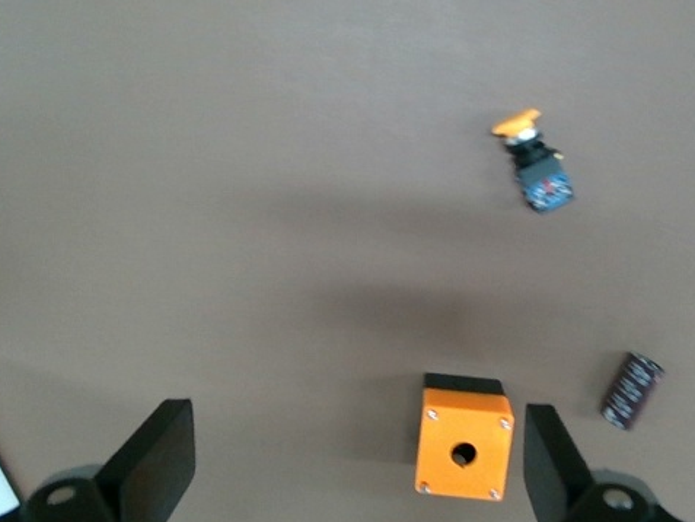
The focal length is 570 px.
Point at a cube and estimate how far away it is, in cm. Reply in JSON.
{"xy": [465, 442], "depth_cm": 46.1}
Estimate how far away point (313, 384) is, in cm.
51.6
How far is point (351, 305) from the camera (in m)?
0.502
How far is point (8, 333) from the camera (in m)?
0.517
